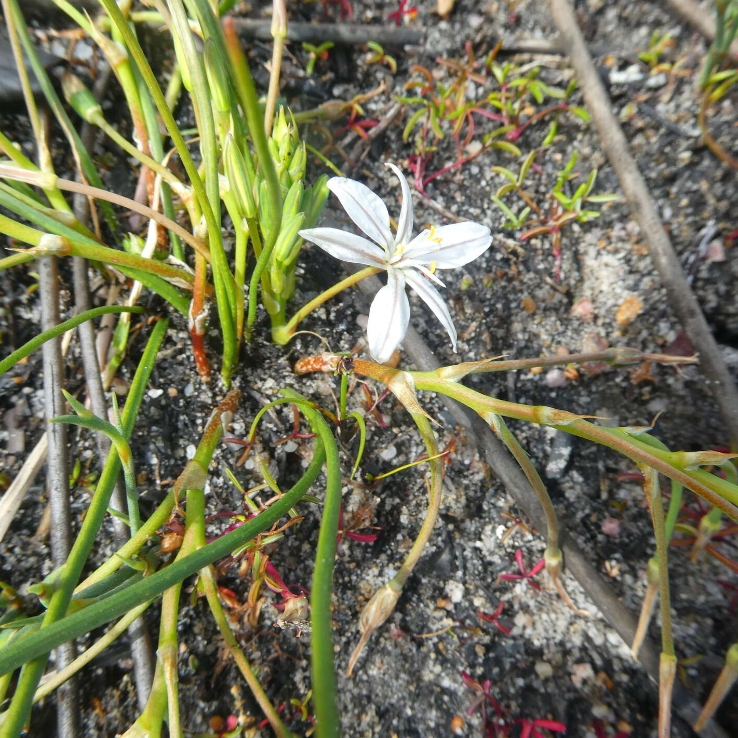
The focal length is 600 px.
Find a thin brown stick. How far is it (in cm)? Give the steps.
Position in the image: (98, 405)
Endpoints: (98, 80), (141, 708)
Size in the image = √((141 − 98)² + (708 − 80)²) = 629 px
True size ≈ 9.3 cm
Depth = focal length × true size / size in the image = 600 × 9.3 / 629 = 8.9 cm
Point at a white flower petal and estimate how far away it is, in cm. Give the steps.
Position in the image: (388, 319)
Endpoints: (378, 361), (397, 271)
Size in the image = √((397 − 378)² + (361 − 271)²) = 92 px
True size ≈ 1.1 cm
Depth = focal length × true size / size in the image = 600 × 1.1 / 92 = 7.2 cm
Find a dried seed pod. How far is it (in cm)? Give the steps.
Position in the image: (374, 617)
Endpoints: (344, 673), (392, 584)
Size in the image = √((392 − 344)² + (673 − 584)²) = 101 px
True size ≈ 1.2 cm
Depth = focal length × true size / size in the image = 600 × 1.2 / 101 = 7.1 cm
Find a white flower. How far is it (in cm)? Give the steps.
Position in the image: (398, 259)
Endpoints: (343, 178), (456, 348)
Size in the image = √((456 − 343)² + (348 − 178)²) = 204 px
True size ≈ 2.6 cm
Depth = focal length × true size / size in the image = 600 × 2.6 / 204 = 7.6 cm
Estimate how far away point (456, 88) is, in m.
0.12
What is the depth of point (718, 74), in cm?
11.3
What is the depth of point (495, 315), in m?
0.11
